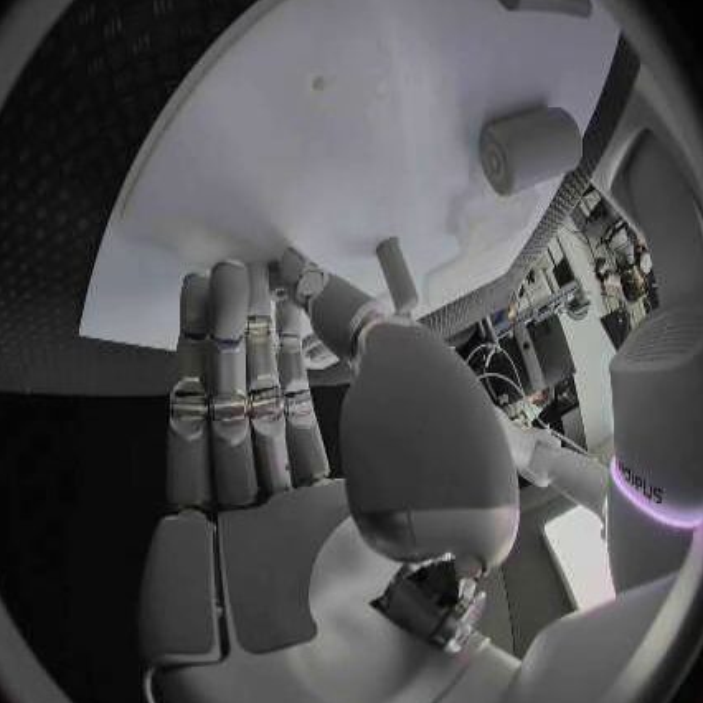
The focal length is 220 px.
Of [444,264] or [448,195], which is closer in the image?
[448,195]

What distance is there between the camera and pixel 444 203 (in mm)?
137

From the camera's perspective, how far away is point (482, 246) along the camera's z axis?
0.688 ft

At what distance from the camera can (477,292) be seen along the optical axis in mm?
389

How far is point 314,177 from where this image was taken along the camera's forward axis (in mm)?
86

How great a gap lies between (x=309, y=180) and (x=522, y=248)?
340 millimetres

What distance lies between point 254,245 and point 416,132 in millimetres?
93

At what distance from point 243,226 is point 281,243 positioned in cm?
2.4

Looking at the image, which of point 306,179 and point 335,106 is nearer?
point 335,106

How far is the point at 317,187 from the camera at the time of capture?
0.298 ft

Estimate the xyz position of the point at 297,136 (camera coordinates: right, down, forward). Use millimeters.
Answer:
(-19, -65, 67)

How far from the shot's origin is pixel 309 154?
0.247 feet

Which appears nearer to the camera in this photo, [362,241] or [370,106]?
[370,106]

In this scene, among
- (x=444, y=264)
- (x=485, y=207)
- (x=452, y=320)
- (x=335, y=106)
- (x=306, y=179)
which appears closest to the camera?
(x=335, y=106)

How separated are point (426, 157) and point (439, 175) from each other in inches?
0.76

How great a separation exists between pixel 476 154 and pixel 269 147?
0.117 metres

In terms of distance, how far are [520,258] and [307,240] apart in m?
0.376

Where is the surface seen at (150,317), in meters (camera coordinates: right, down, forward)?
(-0.134, -0.019, 0.109)

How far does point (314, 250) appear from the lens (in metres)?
0.125

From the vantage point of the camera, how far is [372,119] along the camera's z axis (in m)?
0.072

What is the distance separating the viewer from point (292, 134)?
0.065m

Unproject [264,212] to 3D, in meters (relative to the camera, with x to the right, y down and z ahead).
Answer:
(-0.039, -0.052, 0.090)

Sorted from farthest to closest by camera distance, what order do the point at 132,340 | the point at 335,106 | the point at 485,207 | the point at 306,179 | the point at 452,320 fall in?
the point at 452,320 → the point at 485,207 → the point at 132,340 → the point at 306,179 → the point at 335,106
